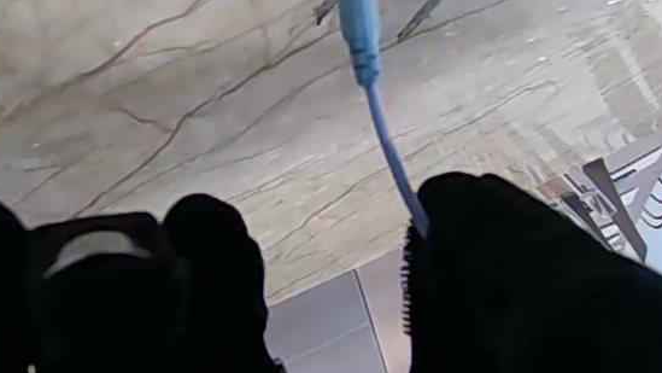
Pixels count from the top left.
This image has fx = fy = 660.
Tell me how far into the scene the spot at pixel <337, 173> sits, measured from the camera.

352 mm

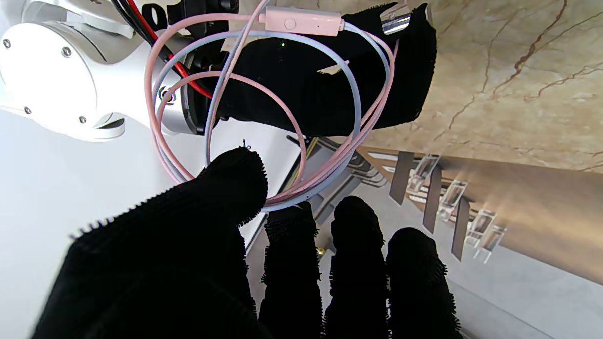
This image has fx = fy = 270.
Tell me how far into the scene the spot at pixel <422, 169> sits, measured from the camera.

648 mm

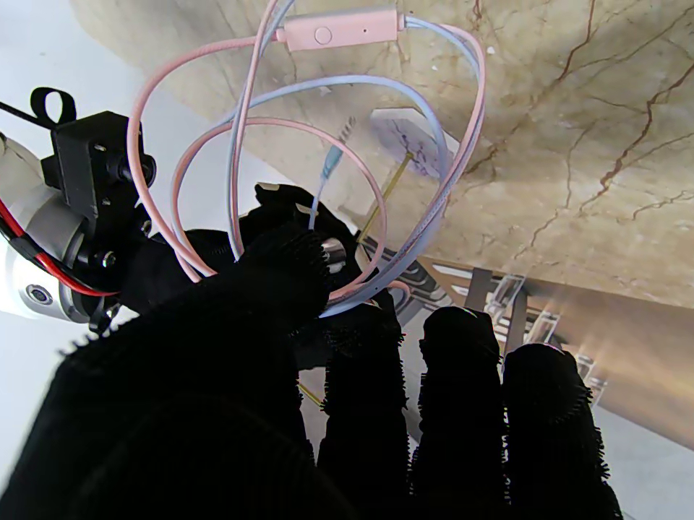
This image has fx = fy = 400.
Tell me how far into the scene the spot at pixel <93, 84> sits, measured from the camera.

1325 mm

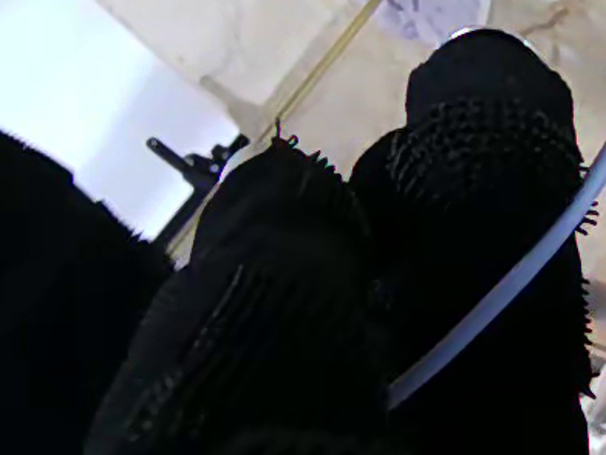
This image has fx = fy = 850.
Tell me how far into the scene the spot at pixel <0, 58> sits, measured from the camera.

1531 mm

